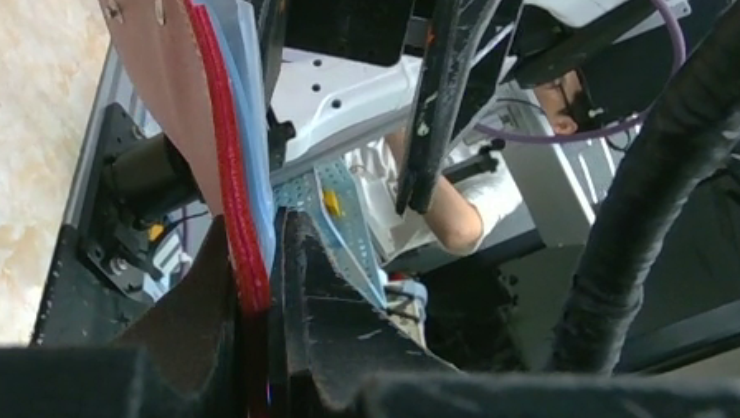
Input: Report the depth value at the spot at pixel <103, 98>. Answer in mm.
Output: around 610 millimeters
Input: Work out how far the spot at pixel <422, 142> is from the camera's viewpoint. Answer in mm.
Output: around 176 millimeters
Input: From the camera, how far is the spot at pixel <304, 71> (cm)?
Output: around 53.5 centimeters
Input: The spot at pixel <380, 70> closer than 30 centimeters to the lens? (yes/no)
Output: no
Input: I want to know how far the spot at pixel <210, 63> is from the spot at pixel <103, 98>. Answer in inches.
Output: around 21.1 inches
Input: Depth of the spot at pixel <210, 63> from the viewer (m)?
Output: around 0.124 meters
